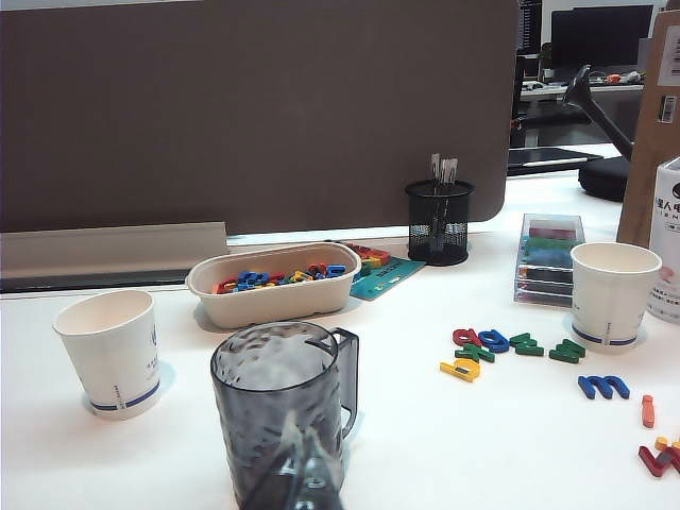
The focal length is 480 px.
**From the viewpoint of someone looking back toward the camera, is the white paper cup at pixel (123, 342) right of the handle at pixel (347, 344)?**
yes

**Does a tool sliding straight from the white paper cup at pixel (123, 342) to the handle at pixel (347, 344) move toward the image's left edge?**
no

